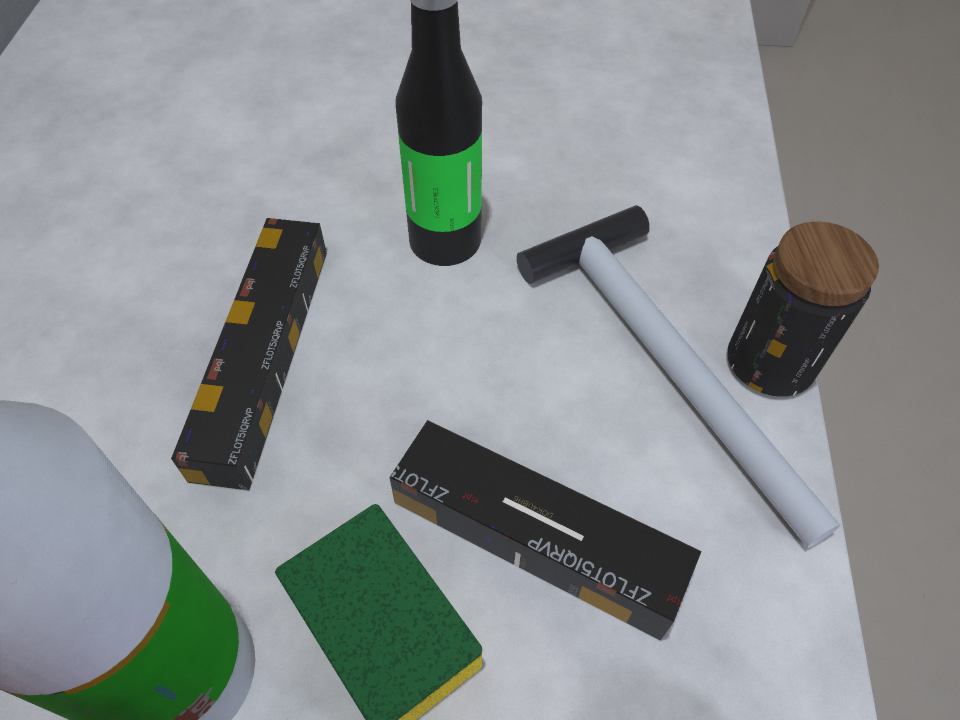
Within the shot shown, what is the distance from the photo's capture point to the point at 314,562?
461 millimetres

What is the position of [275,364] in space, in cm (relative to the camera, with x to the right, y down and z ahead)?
(-14.3, 0.3, 55.1)

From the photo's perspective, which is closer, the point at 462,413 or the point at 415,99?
the point at 415,99

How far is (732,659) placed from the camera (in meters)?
0.468

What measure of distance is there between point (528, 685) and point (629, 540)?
0.103m

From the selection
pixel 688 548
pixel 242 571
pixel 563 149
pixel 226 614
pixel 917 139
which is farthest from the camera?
pixel 917 139

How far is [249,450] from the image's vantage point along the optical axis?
20.41 inches

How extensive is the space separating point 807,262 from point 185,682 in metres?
0.418

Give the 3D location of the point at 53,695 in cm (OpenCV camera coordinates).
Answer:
(-16.9, 13.3, 31.2)

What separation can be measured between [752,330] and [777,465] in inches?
3.63

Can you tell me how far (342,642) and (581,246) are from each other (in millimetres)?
346

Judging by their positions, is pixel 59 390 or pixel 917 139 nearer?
pixel 59 390

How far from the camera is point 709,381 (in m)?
0.548

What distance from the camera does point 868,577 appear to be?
1.363m

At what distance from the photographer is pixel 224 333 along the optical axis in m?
0.556

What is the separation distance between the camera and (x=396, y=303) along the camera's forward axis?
24.35 inches

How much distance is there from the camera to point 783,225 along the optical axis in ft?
2.191
